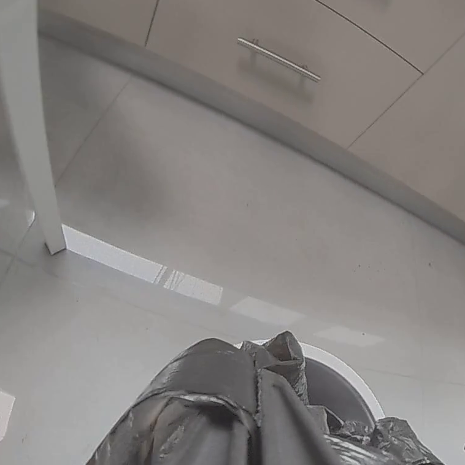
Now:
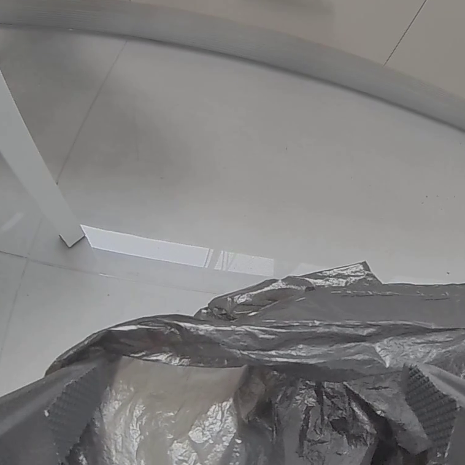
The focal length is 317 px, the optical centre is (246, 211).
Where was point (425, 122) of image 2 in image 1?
[376, 201]
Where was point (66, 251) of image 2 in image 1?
[48, 258]
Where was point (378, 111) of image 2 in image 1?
[336, 185]
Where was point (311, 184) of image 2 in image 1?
[262, 241]
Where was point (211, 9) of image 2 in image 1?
[212, 73]
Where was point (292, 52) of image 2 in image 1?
[272, 121]
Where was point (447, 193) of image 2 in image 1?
[380, 266]
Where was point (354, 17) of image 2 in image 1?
[329, 107]
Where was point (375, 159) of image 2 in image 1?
[322, 227]
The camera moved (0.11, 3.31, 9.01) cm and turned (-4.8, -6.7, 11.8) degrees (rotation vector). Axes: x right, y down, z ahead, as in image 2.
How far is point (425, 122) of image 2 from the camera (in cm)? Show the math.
Same point in image 1: (376, 201)
Lens distortion: too large to triangulate
Estimated depth: about 65.7 cm
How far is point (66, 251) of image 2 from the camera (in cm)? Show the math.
Same point in image 1: (48, 258)
Lens distortion: too large to triangulate
Estimated depth: about 35.6 cm
